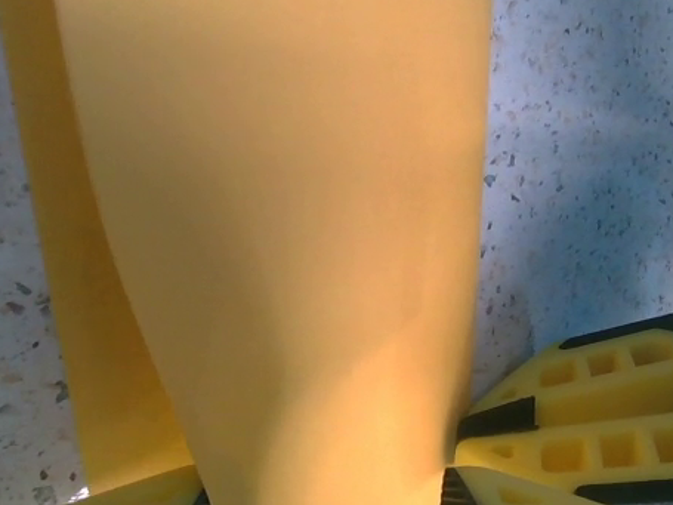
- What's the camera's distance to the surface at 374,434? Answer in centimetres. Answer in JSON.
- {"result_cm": 13.0}
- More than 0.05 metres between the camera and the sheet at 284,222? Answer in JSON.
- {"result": true}
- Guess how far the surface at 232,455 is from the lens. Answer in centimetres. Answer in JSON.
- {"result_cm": 10.2}
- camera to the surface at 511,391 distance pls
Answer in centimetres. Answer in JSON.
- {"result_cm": 15.5}
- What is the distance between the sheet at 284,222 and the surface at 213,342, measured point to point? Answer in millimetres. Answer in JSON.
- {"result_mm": 25}
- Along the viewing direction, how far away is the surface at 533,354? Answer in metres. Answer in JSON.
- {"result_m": 0.173}
